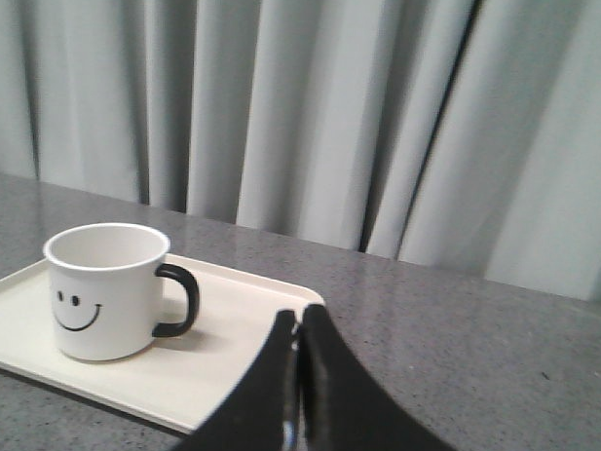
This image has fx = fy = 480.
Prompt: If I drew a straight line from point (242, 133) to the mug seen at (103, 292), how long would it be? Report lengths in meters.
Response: 0.385m.

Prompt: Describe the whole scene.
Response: A mug with a simple smiling face sits on a pale rectangular tray, towards the left of a dark speckled surface. A plain grey curtain hangs in folds behind it. Dark gripper parts stick up from the bottom edge of the view.

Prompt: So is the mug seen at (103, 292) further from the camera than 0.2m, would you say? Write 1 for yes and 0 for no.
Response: 1

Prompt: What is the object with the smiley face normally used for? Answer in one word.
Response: Drinking

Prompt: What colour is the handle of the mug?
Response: Black

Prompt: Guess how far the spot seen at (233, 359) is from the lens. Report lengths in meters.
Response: 0.414m.

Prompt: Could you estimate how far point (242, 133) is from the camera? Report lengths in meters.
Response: 0.693m.

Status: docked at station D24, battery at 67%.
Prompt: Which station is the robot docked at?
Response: The robot is docked at station D24.

